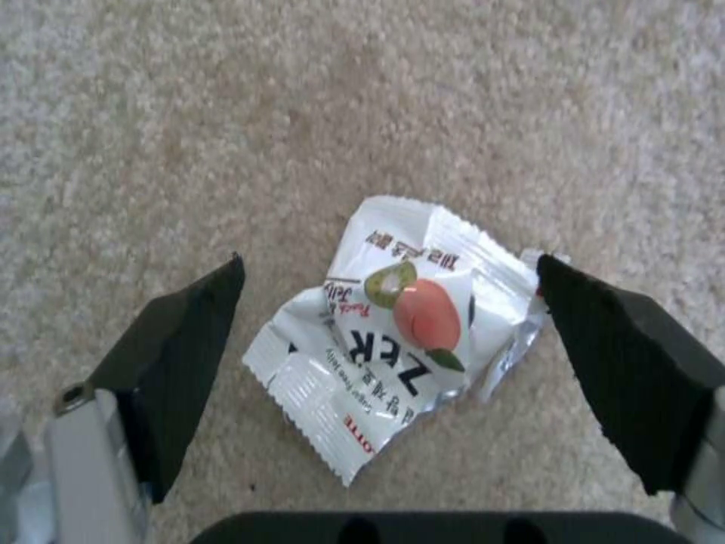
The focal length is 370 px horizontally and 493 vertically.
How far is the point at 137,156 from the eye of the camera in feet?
0.433

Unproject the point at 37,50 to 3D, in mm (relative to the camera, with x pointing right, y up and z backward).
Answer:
(-120, 62, -134)

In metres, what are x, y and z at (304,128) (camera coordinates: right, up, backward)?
(-0.021, 0.040, -0.135)

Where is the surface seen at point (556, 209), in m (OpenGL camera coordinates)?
(0.072, 0.018, -0.134)

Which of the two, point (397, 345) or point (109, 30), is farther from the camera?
point (109, 30)

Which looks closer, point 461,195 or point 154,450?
point 154,450

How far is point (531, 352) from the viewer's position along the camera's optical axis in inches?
5.10

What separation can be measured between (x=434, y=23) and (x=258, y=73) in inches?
2.69

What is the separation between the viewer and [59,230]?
129 mm

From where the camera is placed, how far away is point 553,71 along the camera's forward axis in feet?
0.454

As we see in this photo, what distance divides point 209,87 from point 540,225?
0.128m

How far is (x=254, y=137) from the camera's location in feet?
0.439

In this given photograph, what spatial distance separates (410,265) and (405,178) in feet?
0.124

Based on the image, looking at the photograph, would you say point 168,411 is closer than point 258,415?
Yes

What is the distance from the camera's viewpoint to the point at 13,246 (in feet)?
0.417

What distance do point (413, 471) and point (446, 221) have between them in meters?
0.065

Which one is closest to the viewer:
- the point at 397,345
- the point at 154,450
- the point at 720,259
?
the point at 154,450

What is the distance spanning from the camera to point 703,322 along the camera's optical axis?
0.430 ft

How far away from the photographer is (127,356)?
0.255 ft

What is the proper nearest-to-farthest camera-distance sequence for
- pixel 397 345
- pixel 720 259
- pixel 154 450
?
1. pixel 154 450
2. pixel 397 345
3. pixel 720 259

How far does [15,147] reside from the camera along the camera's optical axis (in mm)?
130

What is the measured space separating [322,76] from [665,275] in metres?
0.139

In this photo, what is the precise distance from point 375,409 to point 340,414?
0.011 m
